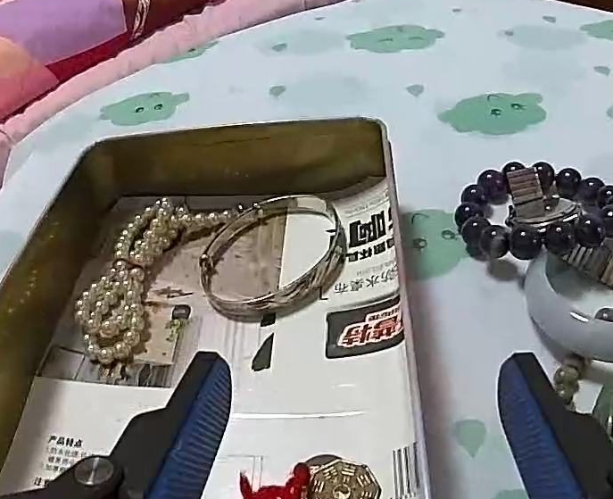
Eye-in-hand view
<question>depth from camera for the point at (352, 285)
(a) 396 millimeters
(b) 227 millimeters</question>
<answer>(b) 227 millimeters</answer>
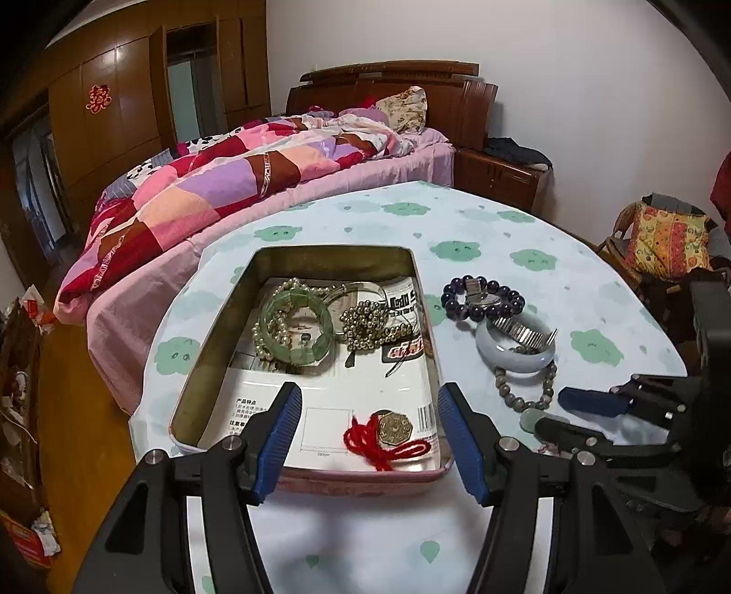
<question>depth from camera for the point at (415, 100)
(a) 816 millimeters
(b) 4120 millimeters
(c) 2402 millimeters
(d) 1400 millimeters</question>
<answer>(d) 1400 millimeters</answer>
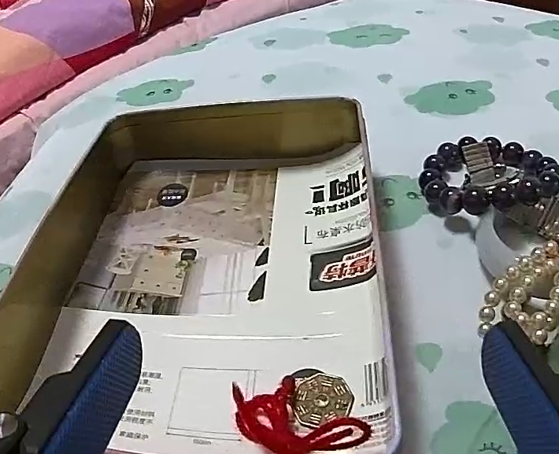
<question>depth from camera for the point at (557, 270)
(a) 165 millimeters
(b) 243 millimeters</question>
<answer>(a) 165 millimeters</answer>
